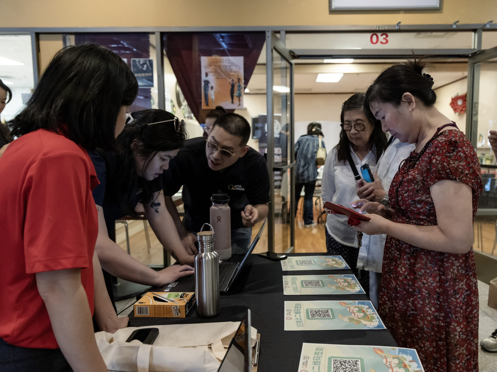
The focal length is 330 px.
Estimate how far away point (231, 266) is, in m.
1.221
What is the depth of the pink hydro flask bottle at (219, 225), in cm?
137.8
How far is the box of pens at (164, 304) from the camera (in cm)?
97.9
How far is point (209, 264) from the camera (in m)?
0.944
